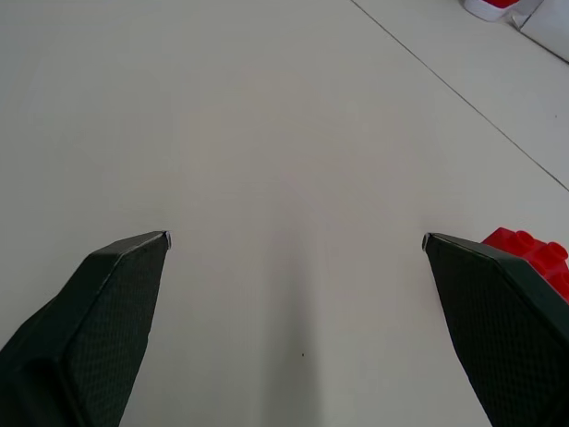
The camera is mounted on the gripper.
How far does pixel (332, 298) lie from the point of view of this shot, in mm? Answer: 162
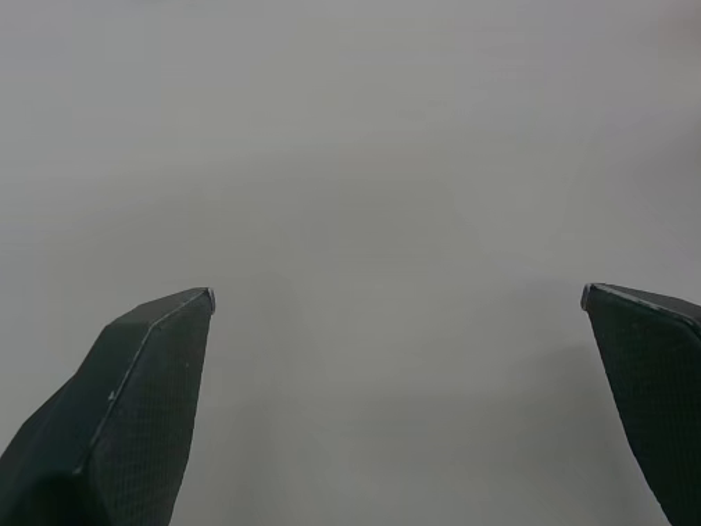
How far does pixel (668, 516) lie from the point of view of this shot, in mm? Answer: 74
